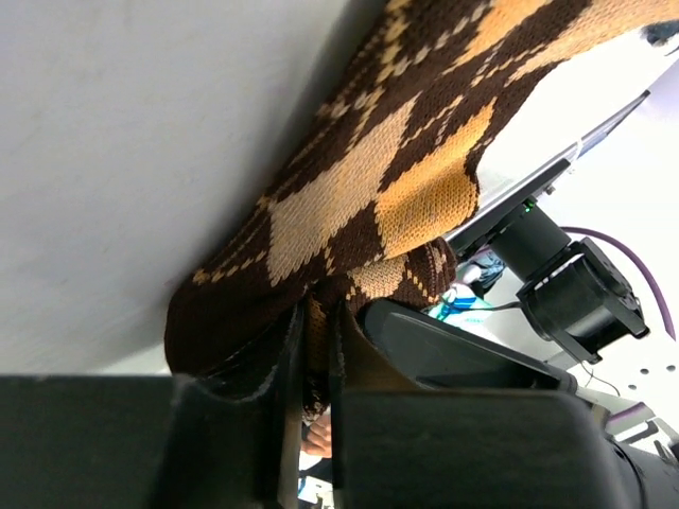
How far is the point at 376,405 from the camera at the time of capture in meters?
0.036

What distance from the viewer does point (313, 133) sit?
8.3 cm

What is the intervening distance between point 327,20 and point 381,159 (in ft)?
0.128

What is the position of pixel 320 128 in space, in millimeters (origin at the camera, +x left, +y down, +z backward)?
(3, -25, -82)

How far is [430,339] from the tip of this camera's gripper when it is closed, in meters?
0.042

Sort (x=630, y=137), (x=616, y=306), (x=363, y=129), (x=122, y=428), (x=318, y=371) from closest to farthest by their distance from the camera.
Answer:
(x=122, y=428) < (x=363, y=129) < (x=318, y=371) < (x=616, y=306) < (x=630, y=137)

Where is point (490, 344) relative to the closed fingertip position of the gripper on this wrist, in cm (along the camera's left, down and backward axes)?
(-6.4, 1.6, -0.9)

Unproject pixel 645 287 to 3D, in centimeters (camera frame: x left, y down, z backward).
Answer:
(-47.7, 4.8, -63.7)

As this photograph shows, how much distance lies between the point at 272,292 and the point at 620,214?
683 millimetres

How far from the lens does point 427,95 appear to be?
0.086 meters

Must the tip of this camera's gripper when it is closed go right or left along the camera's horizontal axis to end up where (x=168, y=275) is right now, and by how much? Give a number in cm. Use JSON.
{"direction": "left", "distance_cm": 3.1}

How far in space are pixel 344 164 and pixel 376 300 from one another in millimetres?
67

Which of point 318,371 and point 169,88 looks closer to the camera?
point 169,88

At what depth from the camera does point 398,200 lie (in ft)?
0.390

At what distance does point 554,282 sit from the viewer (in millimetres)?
387

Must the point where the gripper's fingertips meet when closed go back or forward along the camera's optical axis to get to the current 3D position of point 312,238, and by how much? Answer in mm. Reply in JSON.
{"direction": "back", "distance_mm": 44}

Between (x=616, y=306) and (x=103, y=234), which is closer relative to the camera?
(x=103, y=234)

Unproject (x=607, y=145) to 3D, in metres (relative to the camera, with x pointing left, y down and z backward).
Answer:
(-0.389, -0.161, -0.592)

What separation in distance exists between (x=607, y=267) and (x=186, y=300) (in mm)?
385

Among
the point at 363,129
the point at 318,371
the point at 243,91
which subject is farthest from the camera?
the point at 318,371

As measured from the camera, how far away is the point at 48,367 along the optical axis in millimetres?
87

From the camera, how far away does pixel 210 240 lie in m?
0.090

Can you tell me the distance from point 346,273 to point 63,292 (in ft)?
0.264

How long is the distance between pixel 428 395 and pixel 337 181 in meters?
0.067

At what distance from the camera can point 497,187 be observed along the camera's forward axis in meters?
0.310

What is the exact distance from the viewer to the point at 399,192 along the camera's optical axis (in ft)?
0.376

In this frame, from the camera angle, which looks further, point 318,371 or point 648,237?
point 648,237
